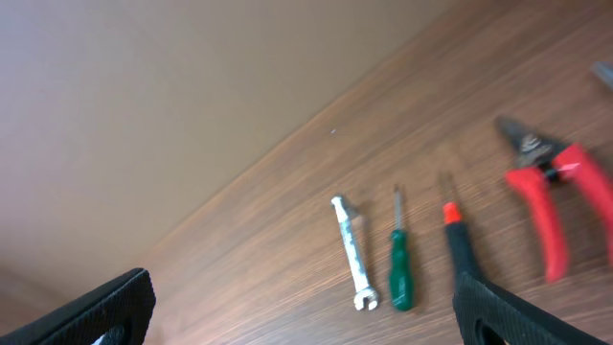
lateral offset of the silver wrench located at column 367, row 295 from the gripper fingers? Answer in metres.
For the silver wrench located at column 367, row 295: 0.055 m right.
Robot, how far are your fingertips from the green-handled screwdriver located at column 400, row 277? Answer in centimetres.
About 18.1 cm from the green-handled screwdriver located at column 400, row 277.
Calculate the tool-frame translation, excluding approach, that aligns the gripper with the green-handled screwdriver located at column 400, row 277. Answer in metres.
Aligning the claw with the green-handled screwdriver located at column 400, row 277 in gripper coordinates takes 0.078 m right and 0.111 m down.
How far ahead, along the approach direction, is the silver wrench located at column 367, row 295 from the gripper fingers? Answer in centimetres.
13.2 cm ahead.
